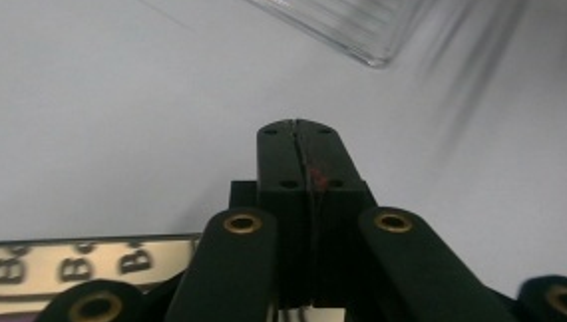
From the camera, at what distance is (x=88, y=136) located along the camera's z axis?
137 mm

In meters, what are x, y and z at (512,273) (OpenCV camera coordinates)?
(0.073, 0.036, 0.137)

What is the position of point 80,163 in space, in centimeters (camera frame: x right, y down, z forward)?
(-6.3, 0.1, 13.1)

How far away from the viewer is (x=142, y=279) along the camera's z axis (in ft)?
0.322

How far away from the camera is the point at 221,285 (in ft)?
0.206

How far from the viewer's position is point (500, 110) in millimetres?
178

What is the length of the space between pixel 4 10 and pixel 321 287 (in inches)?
6.19

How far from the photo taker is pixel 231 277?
65 millimetres

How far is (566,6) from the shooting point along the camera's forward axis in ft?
0.759

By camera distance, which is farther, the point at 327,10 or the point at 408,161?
the point at 327,10

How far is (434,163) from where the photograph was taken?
0.157 meters

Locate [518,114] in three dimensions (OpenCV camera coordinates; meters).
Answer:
(0.095, -0.019, 0.179)

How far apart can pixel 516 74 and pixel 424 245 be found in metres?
0.151

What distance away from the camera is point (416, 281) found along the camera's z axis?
0.212 feet

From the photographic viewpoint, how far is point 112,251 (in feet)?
0.354

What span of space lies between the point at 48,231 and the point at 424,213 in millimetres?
116

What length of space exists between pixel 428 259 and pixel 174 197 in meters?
0.083

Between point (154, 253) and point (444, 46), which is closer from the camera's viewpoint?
point (154, 253)

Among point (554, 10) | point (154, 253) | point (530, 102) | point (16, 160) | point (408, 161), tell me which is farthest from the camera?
point (554, 10)

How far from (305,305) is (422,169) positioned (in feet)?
0.272

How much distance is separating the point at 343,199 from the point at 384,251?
17 mm

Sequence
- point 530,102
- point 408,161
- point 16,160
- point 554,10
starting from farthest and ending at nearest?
1. point 554,10
2. point 530,102
3. point 408,161
4. point 16,160

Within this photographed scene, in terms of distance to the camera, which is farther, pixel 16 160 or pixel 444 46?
pixel 444 46
